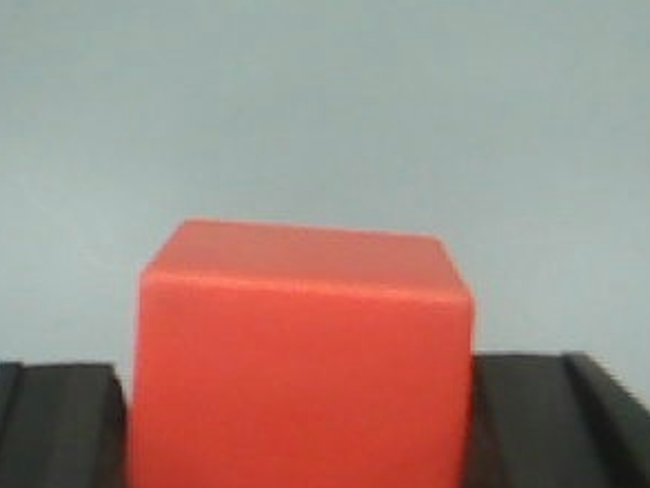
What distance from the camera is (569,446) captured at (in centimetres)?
9.6

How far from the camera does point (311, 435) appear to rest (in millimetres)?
98

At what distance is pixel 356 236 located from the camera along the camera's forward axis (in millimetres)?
120

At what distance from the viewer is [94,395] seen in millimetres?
101

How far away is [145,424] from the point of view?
0.322 ft

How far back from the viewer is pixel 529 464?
93 millimetres

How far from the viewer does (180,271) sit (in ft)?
0.324

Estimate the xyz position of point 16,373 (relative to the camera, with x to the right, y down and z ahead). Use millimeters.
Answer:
(-29, 12, 104)

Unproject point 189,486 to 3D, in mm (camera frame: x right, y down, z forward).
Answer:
(-12, 21, 96)

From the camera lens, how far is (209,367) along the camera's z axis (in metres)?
0.098

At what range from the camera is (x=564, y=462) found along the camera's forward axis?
94mm

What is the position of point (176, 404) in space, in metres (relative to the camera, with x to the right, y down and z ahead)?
(-0.013, 0.014, 0.098)
